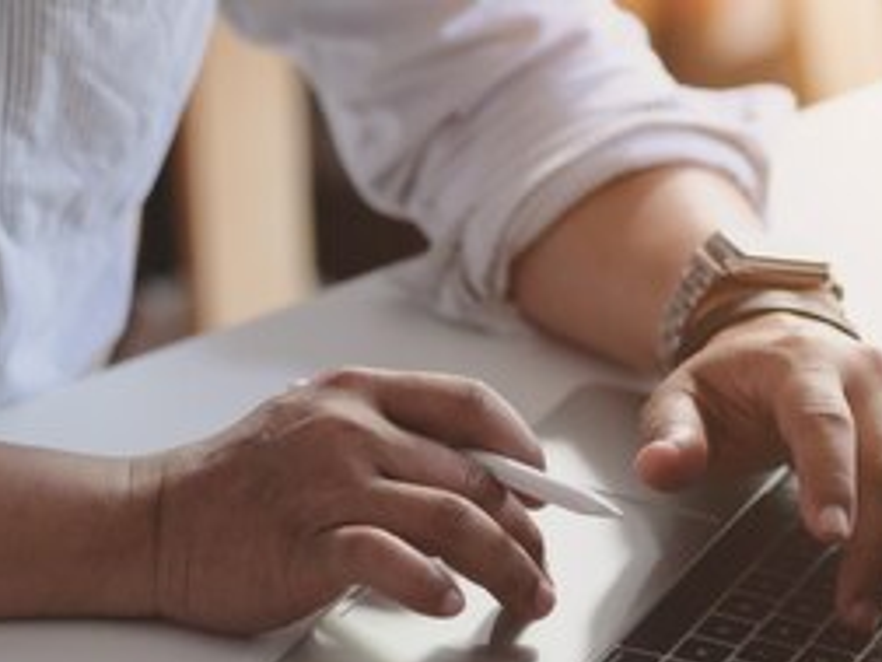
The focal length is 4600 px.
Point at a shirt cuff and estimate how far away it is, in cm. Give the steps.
Pixel: (586, 173)
Edges: (414, 292), (782, 89)
Span in pixels = √((782 - 414)² + (292 - 89)²) = 420 px
True span ≈ 16.8 cm
Depth = focal length × true span / span in pixels = 4600 × 16.8 / 420 = 184.0 cm
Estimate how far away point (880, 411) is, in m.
1.607
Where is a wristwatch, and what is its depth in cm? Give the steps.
Pixel: (743, 295)
Edges: (666, 309), (838, 281)
Span in pixels = √((838 - 666)² + (309 - 281)²) = 174 px
True span ≈ 6.5 cm
Depth = focal length × true span / span in pixels = 4600 × 6.5 / 174 = 171.8 cm
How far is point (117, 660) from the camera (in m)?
1.535
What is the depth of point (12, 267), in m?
1.786
